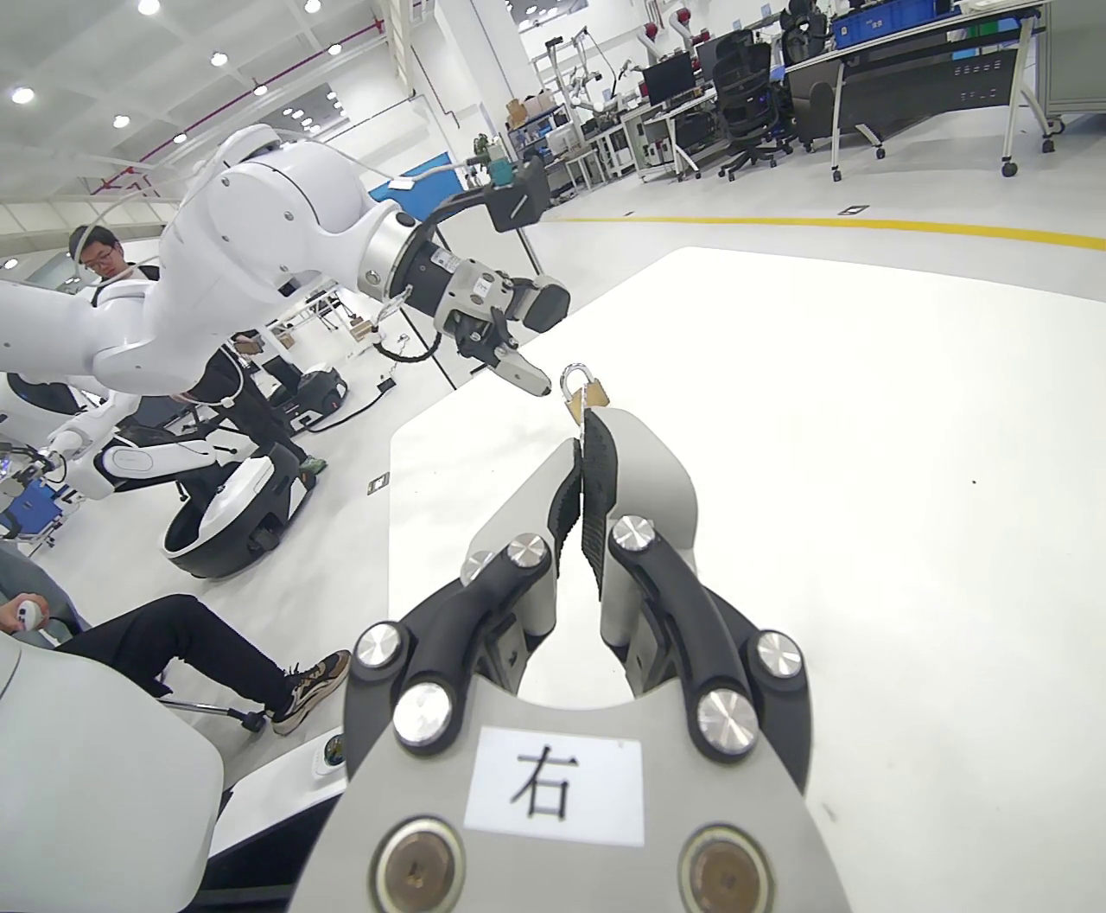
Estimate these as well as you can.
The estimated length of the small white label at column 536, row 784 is 0.9 inches.
